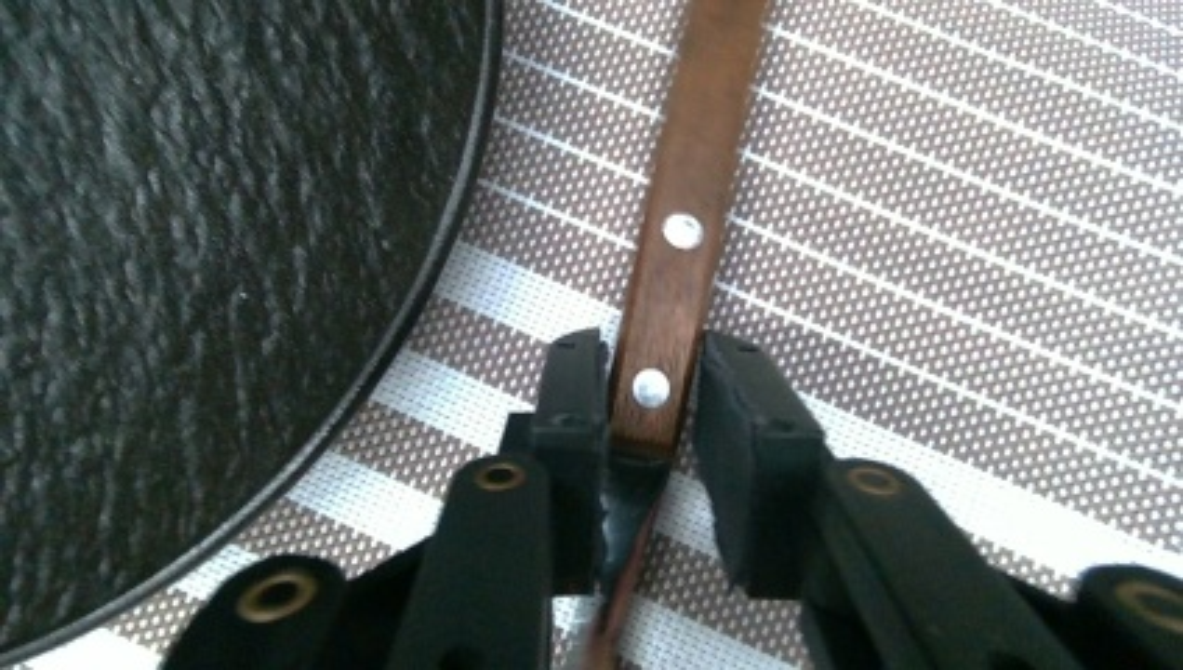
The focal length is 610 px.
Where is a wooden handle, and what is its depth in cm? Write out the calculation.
Location: (668, 302)
Edges: (646, 216), (723, 231)
Apparent size = √((723 − 646)² + (231 − 216)²) = 78 px
Actual size ≈ 1.1 cm
Depth = focal length × actual size ÷ apparent size = 610 × 1.1 ÷ 78 = 8.6 cm
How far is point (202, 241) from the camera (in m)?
0.108
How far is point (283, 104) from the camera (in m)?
0.108
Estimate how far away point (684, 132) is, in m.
0.090
